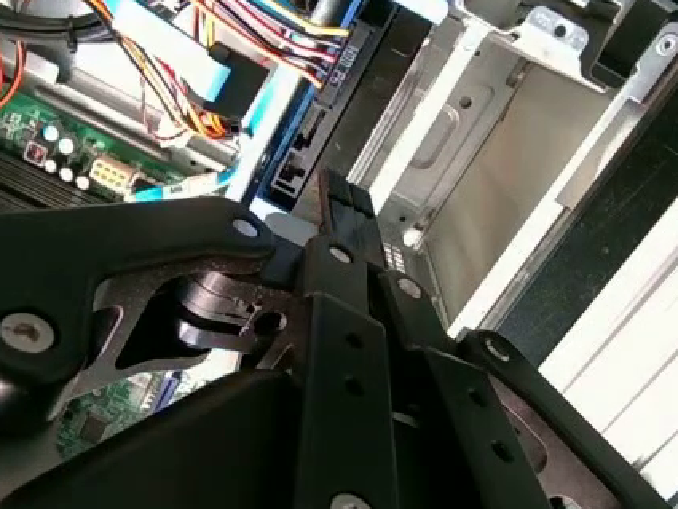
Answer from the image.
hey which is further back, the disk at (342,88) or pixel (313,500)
The disk at (342,88).

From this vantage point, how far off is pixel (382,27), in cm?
17.1 centimeters.

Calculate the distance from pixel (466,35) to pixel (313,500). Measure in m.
0.141 meters.

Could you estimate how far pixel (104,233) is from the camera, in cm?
9.0 centimeters.

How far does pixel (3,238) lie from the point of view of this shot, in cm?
7.8 centimeters.

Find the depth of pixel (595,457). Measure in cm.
10.5 centimeters.

